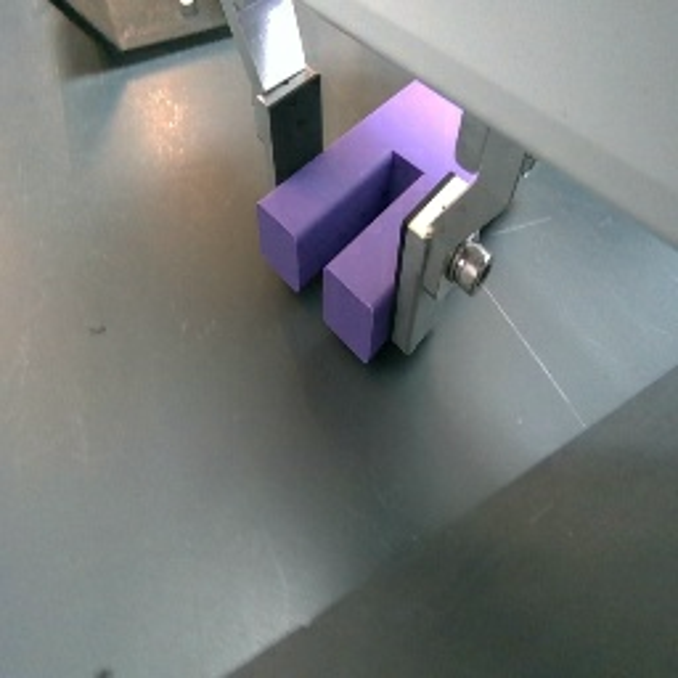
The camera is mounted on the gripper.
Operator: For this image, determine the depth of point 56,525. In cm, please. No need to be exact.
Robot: 11 cm
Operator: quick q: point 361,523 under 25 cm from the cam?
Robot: Yes
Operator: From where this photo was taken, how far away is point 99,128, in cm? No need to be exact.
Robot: 21 cm
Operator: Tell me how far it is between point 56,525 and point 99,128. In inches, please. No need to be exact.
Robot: 6 in
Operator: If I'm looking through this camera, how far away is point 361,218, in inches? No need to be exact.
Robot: 6 in
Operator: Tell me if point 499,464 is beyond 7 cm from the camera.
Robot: Yes
